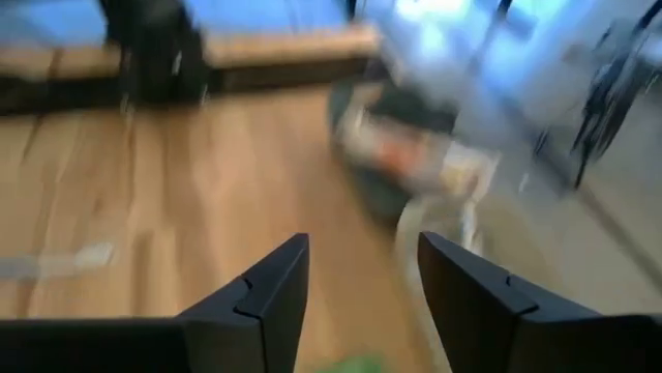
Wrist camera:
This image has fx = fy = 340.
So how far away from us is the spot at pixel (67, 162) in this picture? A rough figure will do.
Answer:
That's 17 in.
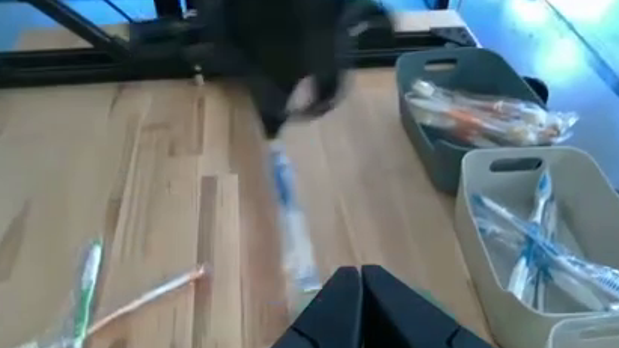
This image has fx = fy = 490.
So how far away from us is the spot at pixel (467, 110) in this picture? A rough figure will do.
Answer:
That's 23 in.
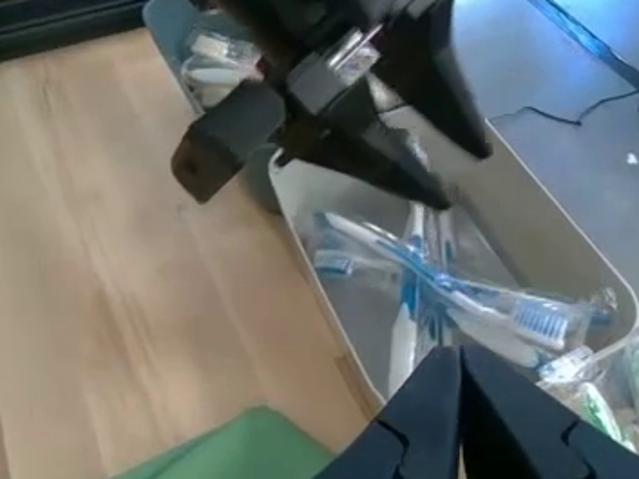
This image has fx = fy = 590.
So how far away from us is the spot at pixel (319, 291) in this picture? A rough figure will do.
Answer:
That's 13 in.
